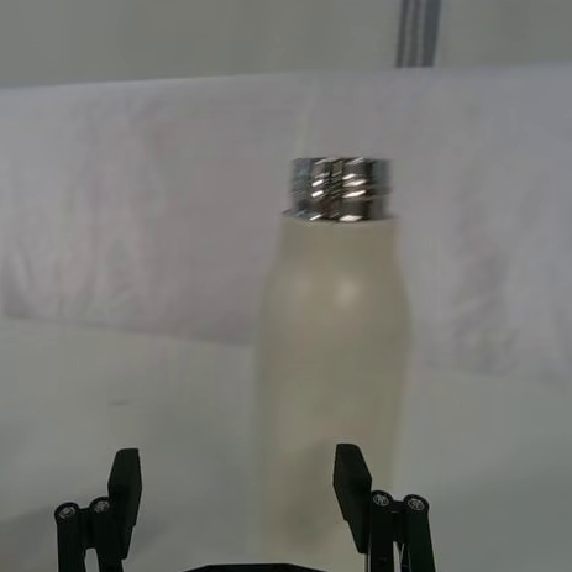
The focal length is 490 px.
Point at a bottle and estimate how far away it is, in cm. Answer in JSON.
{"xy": [331, 355], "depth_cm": 18.3}
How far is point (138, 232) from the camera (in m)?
0.660
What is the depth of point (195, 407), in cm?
45.3
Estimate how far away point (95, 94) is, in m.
0.623
